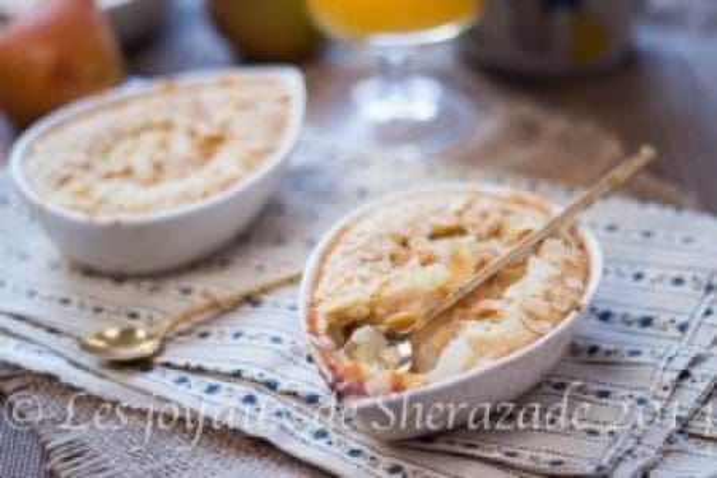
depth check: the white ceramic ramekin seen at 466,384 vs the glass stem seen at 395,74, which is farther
glass stem
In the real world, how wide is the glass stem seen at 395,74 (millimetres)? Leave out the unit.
16
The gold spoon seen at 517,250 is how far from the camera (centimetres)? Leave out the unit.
62.2
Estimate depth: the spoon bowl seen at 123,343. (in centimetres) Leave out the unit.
66.0
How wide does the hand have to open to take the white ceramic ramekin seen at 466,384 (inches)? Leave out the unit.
3.5
